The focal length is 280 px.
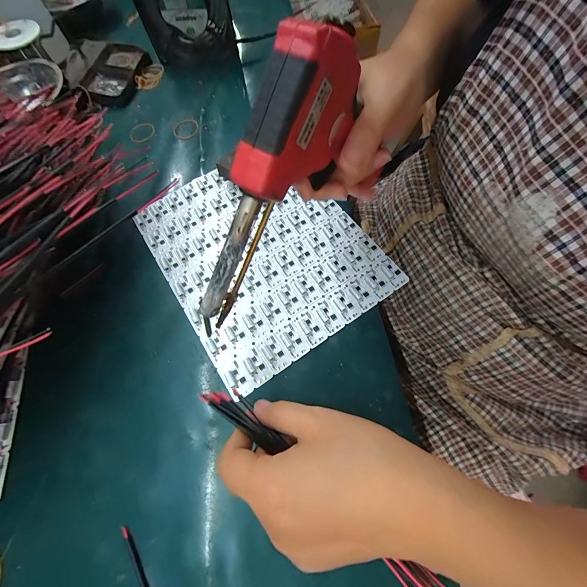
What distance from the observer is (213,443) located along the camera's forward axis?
0.229m

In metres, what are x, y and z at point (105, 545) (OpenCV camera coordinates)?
(-0.136, 0.183, 0.205)

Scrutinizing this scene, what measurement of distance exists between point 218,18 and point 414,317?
0.514 meters

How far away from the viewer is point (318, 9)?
0.989 m

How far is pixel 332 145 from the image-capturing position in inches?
6.96

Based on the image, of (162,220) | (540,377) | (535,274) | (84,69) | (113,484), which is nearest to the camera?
(535,274)

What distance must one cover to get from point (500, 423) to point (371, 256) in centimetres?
22.2

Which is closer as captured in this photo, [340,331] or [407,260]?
[340,331]

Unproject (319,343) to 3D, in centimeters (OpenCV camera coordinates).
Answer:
(2.3, 4.5, 25.4)

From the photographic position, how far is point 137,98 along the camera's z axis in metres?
0.410

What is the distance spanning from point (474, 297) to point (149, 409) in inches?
12.10

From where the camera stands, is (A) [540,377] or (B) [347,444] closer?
(B) [347,444]

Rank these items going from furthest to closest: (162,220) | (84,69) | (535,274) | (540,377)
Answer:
1. (84,69)
2. (162,220)
3. (540,377)
4. (535,274)

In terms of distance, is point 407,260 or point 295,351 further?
point 407,260

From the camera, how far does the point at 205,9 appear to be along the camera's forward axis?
38.2cm

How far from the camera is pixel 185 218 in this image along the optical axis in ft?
1.038

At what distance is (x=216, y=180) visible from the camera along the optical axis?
331 mm

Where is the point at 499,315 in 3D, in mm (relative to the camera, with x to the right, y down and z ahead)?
(184, 19, 253)

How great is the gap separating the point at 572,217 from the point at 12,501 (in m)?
0.437

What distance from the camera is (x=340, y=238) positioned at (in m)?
0.298

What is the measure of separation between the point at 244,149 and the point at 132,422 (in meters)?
0.232

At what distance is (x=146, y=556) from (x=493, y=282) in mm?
351

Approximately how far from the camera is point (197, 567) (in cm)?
19.8
